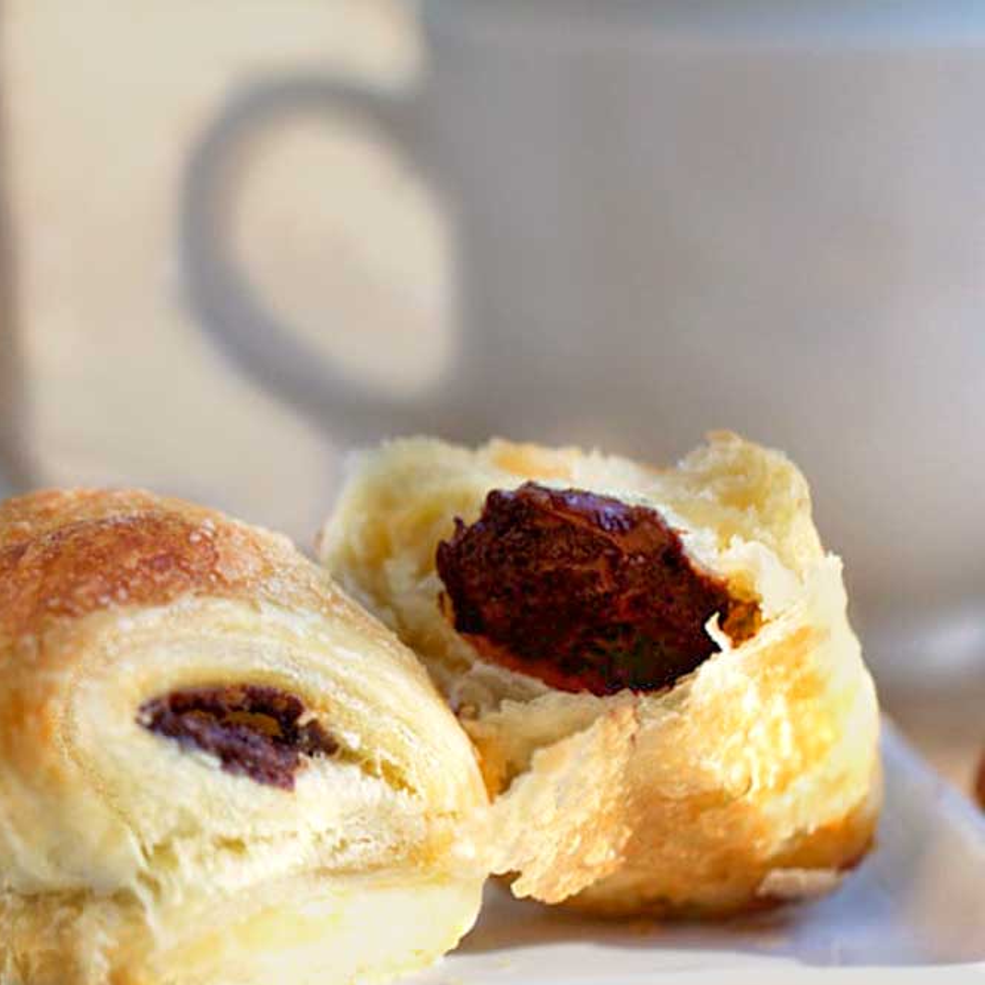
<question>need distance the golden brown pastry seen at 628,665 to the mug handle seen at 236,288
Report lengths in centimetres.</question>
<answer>17.0 centimetres</answer>
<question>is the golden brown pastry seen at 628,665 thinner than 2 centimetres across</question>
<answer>No</answer>
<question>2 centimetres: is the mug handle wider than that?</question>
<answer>Yes</answer>
